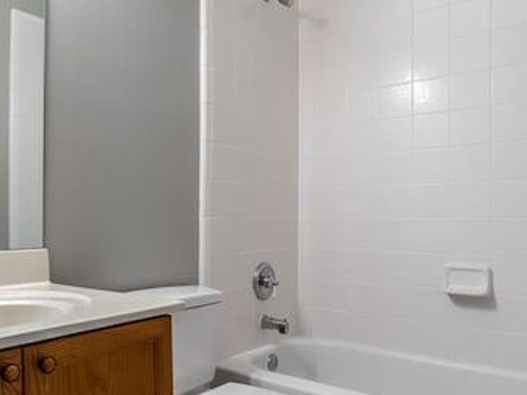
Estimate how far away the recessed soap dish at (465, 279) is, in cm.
192.8
